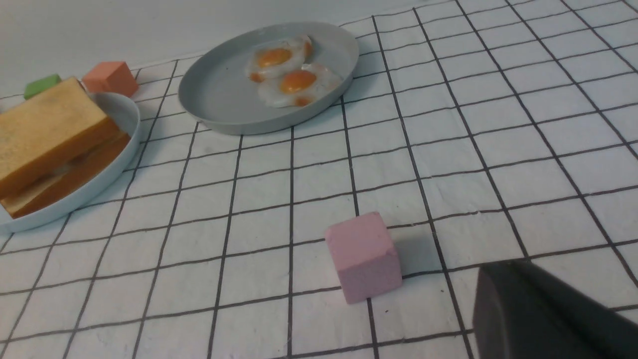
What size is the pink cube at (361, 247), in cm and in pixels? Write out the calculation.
Physical span ≈ 4.7 cm
Edges: (352, 218), (377, 295)
Span in the image = sqrt((377 - 352)^2 + (295 - 218)^2) = 81 px
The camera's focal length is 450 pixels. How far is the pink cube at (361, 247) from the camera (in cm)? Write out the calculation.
Depth = focal length * physical span / span in the image = 450 * 4.7 / 81 = 26.1 cm
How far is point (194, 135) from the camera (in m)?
0.43
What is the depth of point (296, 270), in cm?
29.5
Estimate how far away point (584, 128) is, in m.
0.33
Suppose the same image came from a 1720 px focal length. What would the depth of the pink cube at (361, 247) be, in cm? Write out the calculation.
Depth = focal length * physical span / span in the image = 1720 * 4.7 / 81 = 99.8 cm
